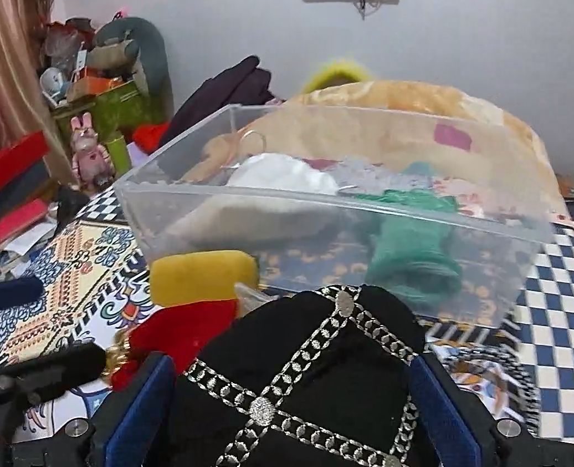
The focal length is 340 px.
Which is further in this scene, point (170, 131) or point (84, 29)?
point (84, 29)

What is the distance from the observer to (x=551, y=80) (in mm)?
1097

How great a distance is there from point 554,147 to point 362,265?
173.9cm

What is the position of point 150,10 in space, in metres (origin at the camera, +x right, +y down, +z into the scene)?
(-0.726, -1.224, 1.455)

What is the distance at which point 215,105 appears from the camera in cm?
86.6

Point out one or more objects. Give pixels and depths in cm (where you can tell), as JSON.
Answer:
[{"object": "red velvet pouch", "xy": [179, 329], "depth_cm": 15.7}, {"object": "peach blanket", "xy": [411, 107]}, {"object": "clear plastic box", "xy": [201, 168]}, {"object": "yellow sponge", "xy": [201, 277], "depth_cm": 18.2}]

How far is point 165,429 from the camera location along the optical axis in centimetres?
9.2

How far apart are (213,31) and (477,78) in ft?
4.12

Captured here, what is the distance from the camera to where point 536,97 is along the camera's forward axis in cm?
118.0

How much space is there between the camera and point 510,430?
0.06 metres

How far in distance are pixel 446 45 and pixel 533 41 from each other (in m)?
0.42

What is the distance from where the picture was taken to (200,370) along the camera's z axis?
0.340ft

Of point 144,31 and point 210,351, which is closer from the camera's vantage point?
point 210,351

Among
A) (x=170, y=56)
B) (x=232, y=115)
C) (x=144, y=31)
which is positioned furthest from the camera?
(x=170, y=56)

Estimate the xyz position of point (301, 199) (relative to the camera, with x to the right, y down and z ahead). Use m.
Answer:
(0.007, -0.016, 0.164)

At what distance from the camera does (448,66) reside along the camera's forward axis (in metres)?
1.27

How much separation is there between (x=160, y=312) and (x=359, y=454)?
12.1 centimetres

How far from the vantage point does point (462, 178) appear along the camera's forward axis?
0.28 meters
